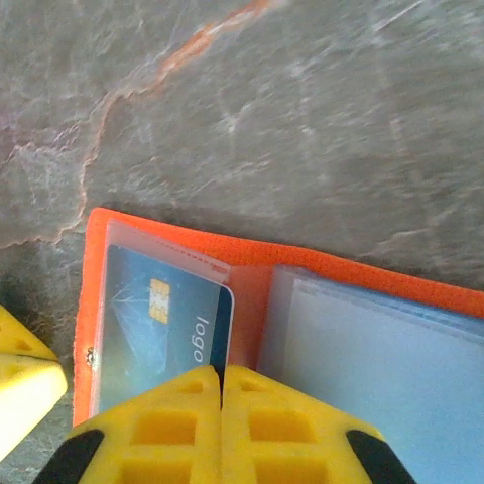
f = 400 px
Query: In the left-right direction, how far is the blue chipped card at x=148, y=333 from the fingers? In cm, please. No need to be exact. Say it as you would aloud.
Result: left by two centimetres
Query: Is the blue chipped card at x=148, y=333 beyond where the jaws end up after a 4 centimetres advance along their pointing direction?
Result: no
